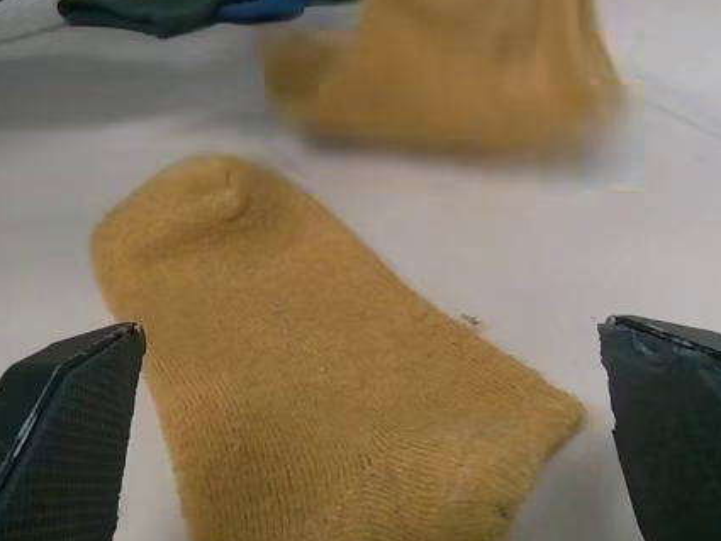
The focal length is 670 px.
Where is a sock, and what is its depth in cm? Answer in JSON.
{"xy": [358, 445], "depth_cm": 14.0}
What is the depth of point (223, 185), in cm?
19.4
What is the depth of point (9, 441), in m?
0.066
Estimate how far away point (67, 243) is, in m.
0.209
